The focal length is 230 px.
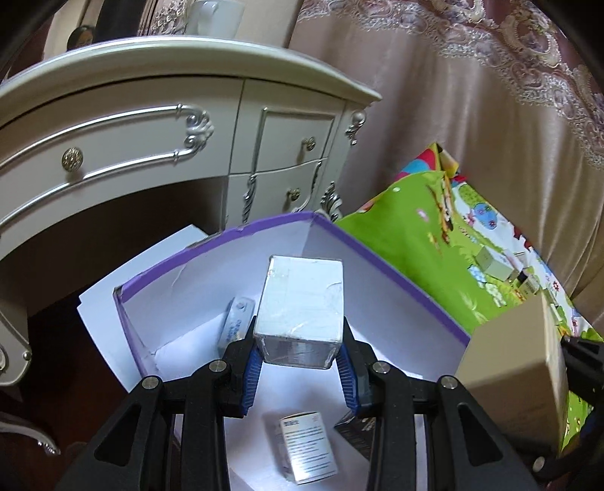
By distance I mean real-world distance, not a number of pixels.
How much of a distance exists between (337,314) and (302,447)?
148 millimetres

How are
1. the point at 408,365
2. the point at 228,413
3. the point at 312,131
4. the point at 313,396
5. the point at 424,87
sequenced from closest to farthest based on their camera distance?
the point at 228,413, the point at 313,396, the point at 408,365, the point at 312,131, the point at 424,87

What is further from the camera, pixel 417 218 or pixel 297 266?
pixel 417 218

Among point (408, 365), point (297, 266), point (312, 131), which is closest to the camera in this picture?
point (297, 266)

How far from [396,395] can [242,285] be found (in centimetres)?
24.1

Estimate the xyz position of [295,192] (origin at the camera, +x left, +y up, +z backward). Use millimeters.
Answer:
(4, 136, -451)

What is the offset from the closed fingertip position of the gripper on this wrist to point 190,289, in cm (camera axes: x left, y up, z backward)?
(10.7, 0.6, -8.5)

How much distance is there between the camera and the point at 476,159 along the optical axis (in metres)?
0.535

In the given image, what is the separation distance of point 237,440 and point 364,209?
0.324 metres

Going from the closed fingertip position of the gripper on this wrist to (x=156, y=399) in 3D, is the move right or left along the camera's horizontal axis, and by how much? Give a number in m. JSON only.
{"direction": "left", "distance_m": 0.046}

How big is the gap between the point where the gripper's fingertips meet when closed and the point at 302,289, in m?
0.040

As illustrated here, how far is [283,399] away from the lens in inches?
8.60

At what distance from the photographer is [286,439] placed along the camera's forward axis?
15.4cm

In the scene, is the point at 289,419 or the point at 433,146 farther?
the point at 433,146

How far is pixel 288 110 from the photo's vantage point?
0.308 metres

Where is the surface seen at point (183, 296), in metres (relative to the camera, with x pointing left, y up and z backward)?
(0.114, -0.036, -0.211)

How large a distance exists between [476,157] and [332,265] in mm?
786

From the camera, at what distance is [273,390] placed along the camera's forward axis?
0.734 feet

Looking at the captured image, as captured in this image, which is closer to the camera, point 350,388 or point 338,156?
point 350,388

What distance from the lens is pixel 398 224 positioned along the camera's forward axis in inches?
10.52

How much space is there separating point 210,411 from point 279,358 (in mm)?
50

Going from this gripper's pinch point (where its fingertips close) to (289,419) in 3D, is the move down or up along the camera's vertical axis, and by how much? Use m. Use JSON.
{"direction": "down", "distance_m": 0.105}

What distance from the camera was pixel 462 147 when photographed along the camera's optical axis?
1.823 feet

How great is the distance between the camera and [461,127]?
50.9cm

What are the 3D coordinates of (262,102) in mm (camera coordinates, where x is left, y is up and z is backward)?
(51, 226, -273)

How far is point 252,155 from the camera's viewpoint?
33.0cm

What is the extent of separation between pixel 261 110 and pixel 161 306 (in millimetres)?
286
